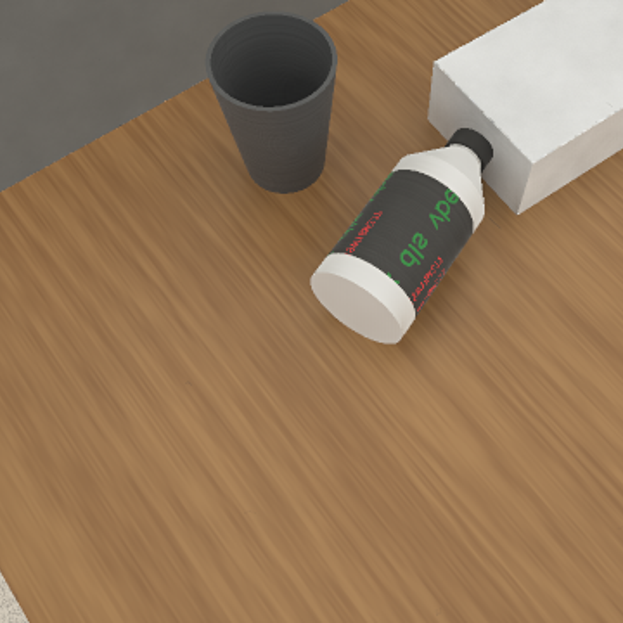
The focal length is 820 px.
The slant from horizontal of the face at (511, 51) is 0 degrees.
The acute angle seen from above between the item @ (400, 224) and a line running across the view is 56 degrees.
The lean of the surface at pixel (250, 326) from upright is 90 degrees.
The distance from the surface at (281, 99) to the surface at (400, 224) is 0.146 meters.
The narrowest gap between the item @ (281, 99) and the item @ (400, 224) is 0.048 meters.
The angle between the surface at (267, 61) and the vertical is 7 degrees.
